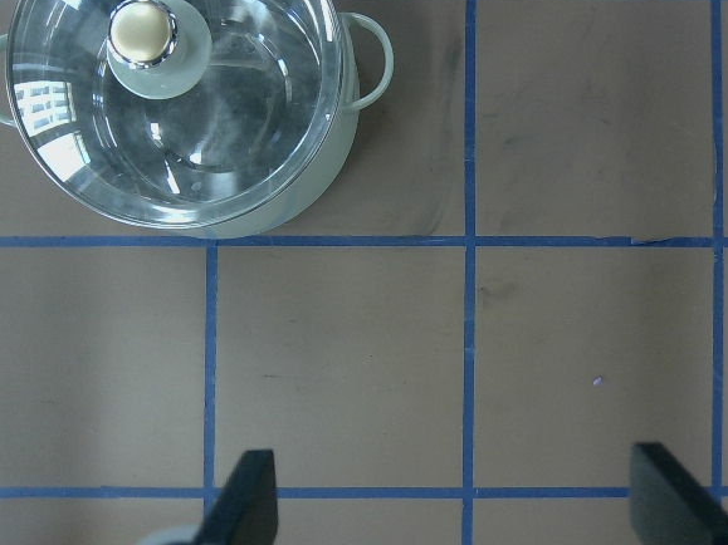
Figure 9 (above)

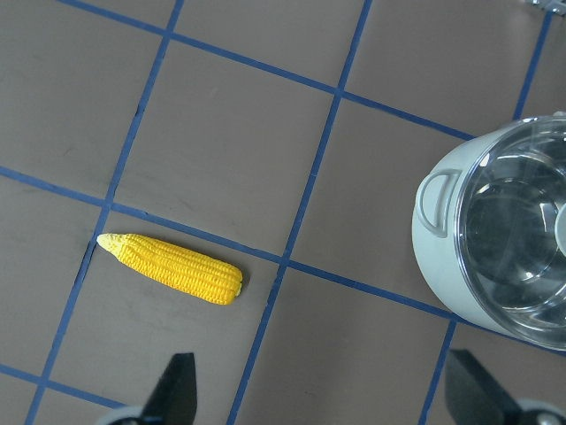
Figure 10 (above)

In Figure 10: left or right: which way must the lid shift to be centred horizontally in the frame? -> left
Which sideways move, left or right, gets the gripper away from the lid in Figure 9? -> right
